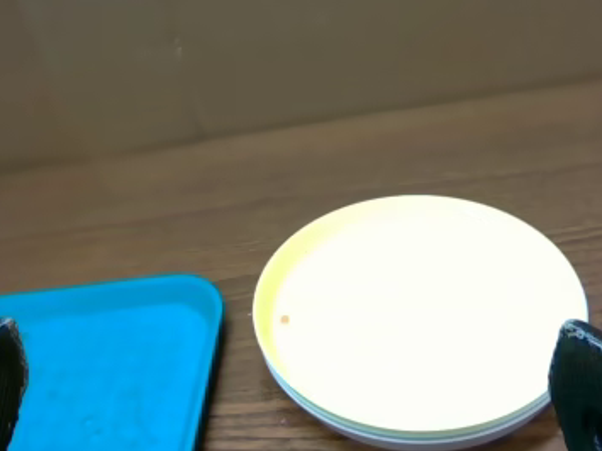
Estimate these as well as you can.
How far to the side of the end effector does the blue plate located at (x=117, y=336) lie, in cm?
left by 11.5 cm

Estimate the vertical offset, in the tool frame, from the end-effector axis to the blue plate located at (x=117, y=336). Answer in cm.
down by 20.1 cm

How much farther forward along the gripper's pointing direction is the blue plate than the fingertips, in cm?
21.4 cm

